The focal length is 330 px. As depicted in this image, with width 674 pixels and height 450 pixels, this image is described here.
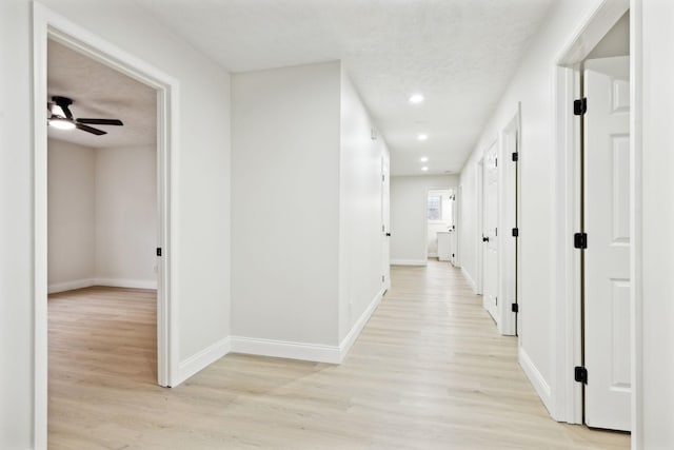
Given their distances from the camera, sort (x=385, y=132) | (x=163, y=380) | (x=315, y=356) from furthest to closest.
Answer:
(x=385, y=132) → (x=315, y=356) → (x=163, y=380)

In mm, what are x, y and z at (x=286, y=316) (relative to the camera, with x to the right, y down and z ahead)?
(-430, 787, 2871)

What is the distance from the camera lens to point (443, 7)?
2.08 meters

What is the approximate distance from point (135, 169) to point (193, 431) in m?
5.44

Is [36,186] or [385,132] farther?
[385,132]

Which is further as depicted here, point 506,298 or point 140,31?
point 506,298

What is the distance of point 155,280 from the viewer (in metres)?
5.93

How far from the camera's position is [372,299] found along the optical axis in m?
4.23

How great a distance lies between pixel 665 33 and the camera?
1023 mm

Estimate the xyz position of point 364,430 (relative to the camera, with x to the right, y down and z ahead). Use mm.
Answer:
(155, 1139, 1854)

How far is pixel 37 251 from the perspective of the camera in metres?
1.52

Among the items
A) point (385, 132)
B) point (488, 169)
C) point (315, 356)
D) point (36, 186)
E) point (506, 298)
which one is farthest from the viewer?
point (385, 132)

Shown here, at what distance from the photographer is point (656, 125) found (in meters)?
1.07

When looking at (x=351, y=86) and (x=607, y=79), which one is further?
(x=351, y=86)

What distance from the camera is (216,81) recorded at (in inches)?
112

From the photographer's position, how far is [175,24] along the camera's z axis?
227cm

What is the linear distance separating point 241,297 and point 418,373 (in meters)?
1.62

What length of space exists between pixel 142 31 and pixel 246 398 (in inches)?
96.8

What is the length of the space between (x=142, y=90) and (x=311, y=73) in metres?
1.96

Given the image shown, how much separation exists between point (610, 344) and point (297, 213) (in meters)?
2.22

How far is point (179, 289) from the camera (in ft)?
7.91

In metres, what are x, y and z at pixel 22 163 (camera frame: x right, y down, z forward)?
(-1.39, -0.27, 1.48)

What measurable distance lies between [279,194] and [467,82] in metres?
2.12
